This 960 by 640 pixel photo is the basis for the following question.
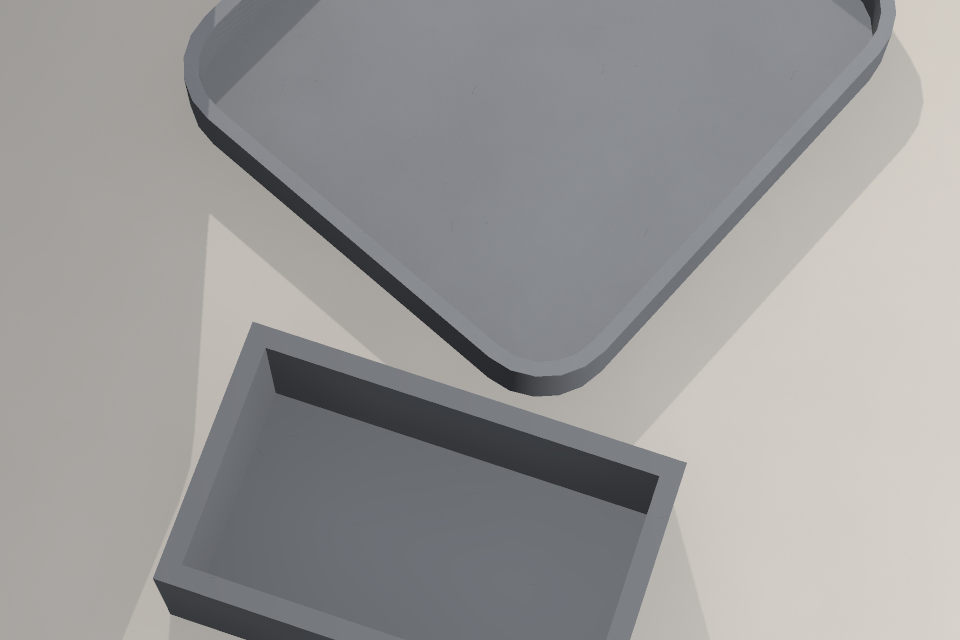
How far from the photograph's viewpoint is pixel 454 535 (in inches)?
31.54

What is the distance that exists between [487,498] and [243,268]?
11.4cm

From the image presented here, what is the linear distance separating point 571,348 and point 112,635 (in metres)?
0.174

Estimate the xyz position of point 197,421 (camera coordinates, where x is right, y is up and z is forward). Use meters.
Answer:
(-0.092, -0.033, 0.816)

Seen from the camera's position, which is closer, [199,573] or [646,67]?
[199,573]

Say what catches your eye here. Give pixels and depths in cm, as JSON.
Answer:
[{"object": "tray", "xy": [406, 511], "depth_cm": 80.3}]

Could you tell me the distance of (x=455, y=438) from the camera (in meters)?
0.796

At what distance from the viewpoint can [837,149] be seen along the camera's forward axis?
849 mm

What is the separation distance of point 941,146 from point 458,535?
0.213 metres

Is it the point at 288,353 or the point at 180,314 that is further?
the point at 180,314

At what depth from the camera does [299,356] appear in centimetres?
77.1

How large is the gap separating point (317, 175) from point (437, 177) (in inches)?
1.59

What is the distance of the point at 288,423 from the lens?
0.813 meters

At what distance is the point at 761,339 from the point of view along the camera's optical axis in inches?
32.56

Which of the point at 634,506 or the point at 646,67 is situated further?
the point at 646,67

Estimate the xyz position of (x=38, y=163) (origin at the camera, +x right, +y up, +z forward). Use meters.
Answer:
(-0.149, 0.053, 0.845)

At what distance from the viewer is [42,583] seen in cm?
79.8

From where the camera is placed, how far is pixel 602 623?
31.19 inches
